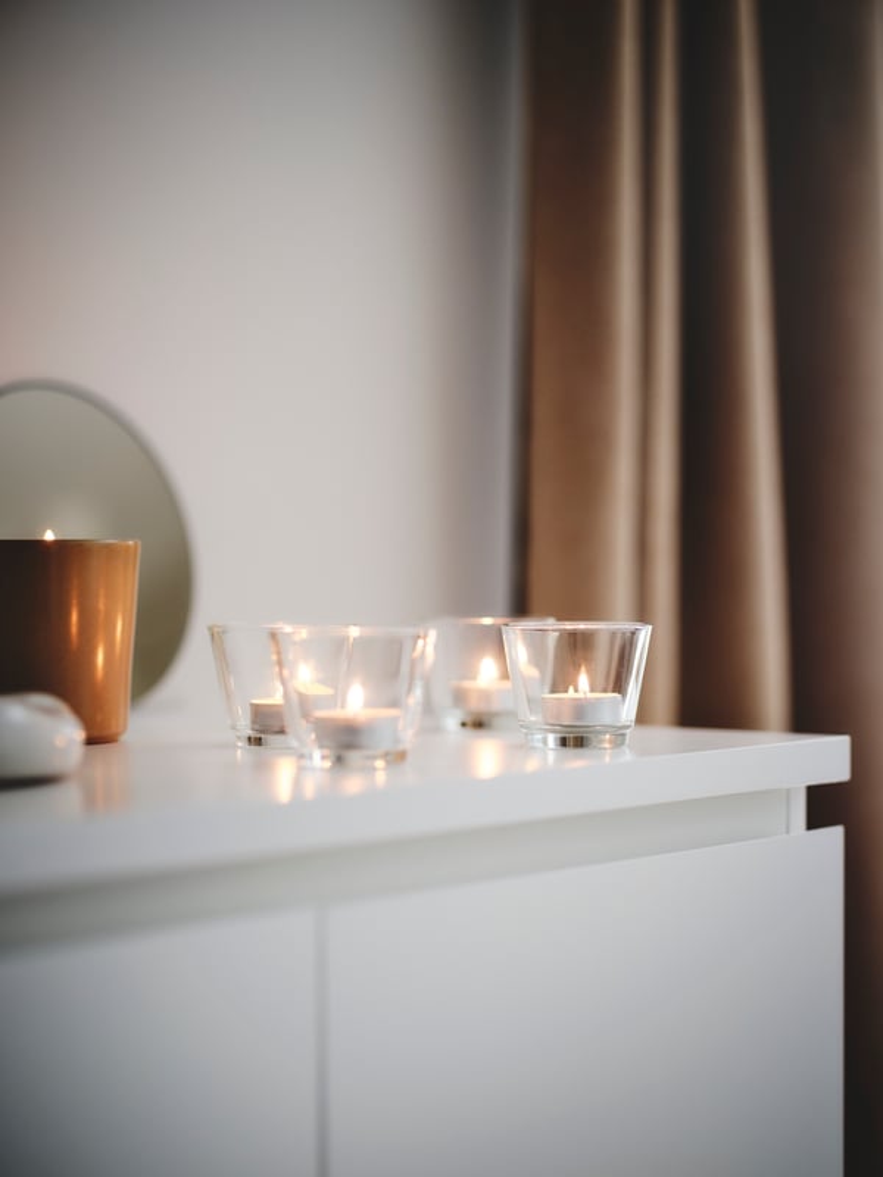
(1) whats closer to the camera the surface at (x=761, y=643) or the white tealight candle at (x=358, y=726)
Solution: the white tealight candle at (x=358, y=726)
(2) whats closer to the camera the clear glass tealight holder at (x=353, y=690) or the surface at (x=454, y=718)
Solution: the clear glass tealight holder at (x=353, y=690)
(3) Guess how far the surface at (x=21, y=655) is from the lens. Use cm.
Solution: around 87.8 cm
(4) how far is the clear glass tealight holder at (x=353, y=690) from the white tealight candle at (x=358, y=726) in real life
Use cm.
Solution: around 1.7 cm
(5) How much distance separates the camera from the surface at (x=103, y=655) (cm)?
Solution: around 90.1 cm
